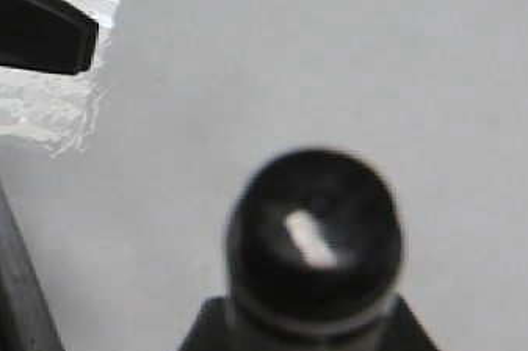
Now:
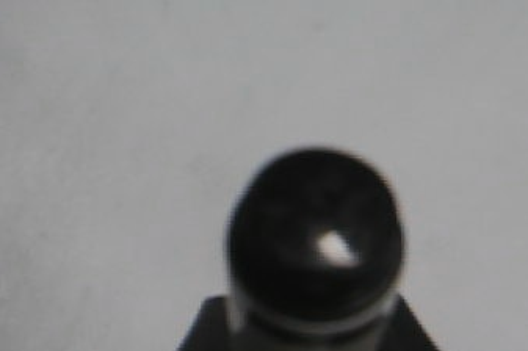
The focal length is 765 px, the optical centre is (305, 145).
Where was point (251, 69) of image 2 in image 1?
[440, 159]
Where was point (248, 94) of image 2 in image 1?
[440, 181]
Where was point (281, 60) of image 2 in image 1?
[465, 148]
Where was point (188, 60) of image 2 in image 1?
[385, 155]
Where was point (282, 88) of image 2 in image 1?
[470, 173]
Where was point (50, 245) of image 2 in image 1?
hidden
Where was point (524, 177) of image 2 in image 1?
out of view
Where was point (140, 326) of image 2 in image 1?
out of view
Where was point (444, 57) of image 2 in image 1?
out of view
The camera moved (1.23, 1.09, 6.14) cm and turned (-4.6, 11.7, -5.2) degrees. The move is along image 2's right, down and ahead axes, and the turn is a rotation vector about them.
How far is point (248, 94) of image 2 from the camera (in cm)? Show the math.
Match in image 1: (440, 181)
Lens distortion: small
Without the rotation = (440, 181) rotated by (4.6, -11.7, 5.2) degrees = (282, 124)
Disparity in x = 282 − 248 = 34 px
Pixels from centre = 282 − 305 = -23 px
Depth = (focal length × move right − pixels from centre × move ahead) ÷ disparity = (765 × 1.23 − (-23) × 6.14) ÷ 34 = (940.95 − (-141.22)) ÷ 34 = 1082.17 ÷ 34 = 31.8 cm
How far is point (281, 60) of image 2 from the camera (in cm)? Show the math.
Match in image 1: (465, 148)
Lens distortion: small
Without the rotation = (465, 148) rotated by (4.6, -11.7, 5.2) degrees = (309, 94)
Disparity in y = 94 − 60 = 34 px
Pixels from centre = 94 − 145 = -51 px
Depth = (focal length × move down − pixels from centre × move ahead) ÷ disparity = (765 × 1.09 − (-51) × 6.14) ÷ 34 = (833.85 − (-313.14)) ÷ 34 = 1146.99 ÷ 34 = 33.7 cm
